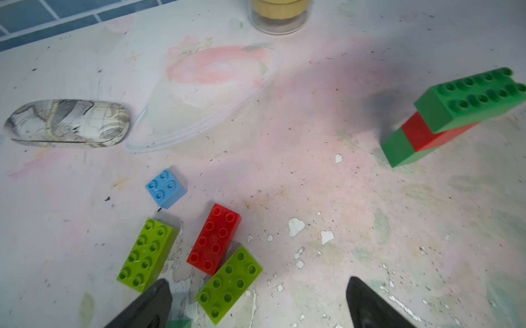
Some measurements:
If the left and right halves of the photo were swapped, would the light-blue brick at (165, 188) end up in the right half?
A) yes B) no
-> A) yes
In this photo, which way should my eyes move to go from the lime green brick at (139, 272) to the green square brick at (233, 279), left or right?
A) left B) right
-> B) right
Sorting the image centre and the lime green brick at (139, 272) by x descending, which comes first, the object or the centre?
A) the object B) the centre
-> B) the centre
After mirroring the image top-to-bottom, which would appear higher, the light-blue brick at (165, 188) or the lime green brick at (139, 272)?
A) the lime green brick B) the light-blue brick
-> A) the lime green brick
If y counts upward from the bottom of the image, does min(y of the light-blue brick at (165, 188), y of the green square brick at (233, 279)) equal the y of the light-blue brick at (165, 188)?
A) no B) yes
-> A) no
